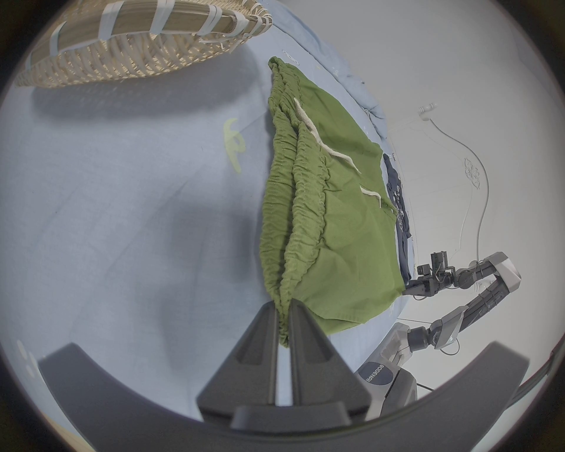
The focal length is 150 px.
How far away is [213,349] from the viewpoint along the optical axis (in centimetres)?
7.9

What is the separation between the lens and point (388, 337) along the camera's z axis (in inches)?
13.86

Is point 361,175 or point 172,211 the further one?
point 361,175

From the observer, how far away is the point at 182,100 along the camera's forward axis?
0.089 m

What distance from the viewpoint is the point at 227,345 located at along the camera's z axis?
3.39 inches

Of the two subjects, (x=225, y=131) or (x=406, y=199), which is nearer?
(x=225, y=131)

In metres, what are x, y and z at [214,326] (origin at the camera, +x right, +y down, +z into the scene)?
(-0.045, 0.067, 0.084)

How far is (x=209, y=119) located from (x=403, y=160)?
4.510 feet

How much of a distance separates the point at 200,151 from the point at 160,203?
4.9cm

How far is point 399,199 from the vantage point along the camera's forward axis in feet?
2.193

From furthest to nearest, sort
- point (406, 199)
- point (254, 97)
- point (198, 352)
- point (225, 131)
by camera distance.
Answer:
point (406, 199), point (254, 97), point (225, 131), point (198, 352)

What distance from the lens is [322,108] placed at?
0.180 m

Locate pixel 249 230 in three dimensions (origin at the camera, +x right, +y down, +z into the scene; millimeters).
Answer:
(-25, 4, 115)

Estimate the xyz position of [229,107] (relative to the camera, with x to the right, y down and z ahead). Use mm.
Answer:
(-51, -113, 118)

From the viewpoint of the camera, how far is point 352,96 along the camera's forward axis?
1.814 feet

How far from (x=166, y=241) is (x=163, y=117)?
92 millimetres

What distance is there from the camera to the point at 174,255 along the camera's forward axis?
7.9 centimetres

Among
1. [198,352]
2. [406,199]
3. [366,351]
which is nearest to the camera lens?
[198,352]

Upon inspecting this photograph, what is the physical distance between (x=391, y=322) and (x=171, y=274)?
1.808 feet

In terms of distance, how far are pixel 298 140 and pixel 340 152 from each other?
0.120 meters

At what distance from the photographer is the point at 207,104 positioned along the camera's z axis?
0.103m

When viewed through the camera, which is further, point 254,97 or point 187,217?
point 254,97

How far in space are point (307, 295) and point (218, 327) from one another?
72 mm
